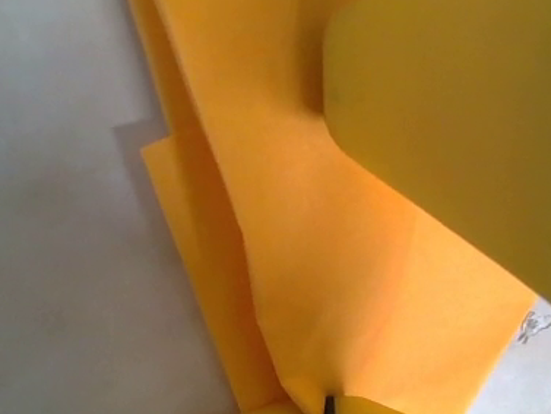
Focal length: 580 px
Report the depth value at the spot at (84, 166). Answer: Approximately 6.5 cm.
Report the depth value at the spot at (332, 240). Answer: Approximately 8.0 cm.
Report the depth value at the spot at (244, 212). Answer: Approximately 7.3 cm.
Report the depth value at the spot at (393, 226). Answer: Approximately 8.3 cm.
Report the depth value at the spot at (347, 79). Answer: Approximately 6.2 cm.
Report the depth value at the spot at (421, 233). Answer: Approximately 8.6 cm.
